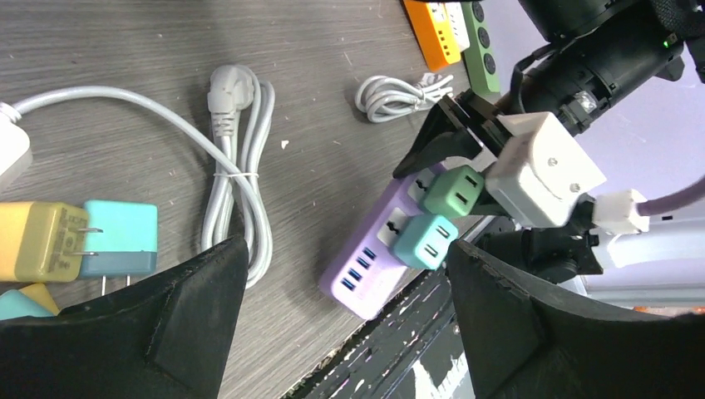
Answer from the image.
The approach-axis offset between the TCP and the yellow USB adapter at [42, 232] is 2.1 centimetres.
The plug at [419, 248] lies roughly 13.1 centimetres from the fingertips.
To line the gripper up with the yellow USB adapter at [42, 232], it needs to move 15.3 centimetres left.
